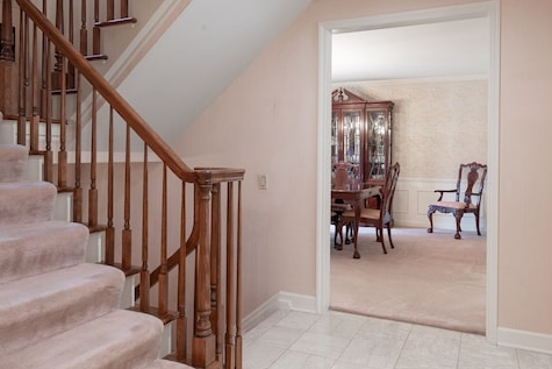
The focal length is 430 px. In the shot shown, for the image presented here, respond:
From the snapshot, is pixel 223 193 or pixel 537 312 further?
pixel 223 193

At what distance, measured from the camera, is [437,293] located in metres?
3.80

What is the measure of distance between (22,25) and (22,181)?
95cm

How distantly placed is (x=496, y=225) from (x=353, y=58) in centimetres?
385

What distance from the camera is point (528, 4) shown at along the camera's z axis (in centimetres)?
259

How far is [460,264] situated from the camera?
4.87m

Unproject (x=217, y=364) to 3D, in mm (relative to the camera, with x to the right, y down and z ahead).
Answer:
(-277, 856, 2096)

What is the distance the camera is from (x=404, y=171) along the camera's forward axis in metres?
7.70

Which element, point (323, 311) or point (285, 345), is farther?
point (323, 311)

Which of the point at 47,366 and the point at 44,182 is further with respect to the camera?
the point at 44,182

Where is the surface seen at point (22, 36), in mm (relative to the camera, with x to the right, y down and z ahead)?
(-1494, -872, 2526)

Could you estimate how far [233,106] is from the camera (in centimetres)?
353

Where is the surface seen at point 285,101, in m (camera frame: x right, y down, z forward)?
(0.07, -0.65, 3.35)

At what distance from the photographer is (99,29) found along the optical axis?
8.74ft

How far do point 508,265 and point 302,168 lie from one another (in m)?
1.51

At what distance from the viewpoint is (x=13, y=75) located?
2.56 metres

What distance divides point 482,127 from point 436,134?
0.74m

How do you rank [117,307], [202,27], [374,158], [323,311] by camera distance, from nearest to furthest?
[117,307] < [202,27] < [323,311] < [374,158]

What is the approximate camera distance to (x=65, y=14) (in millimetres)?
3183

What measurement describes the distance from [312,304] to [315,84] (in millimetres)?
1653

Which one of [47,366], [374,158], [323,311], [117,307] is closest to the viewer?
[47,366]

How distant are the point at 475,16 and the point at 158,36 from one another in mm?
2033

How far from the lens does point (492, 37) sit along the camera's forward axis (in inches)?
106
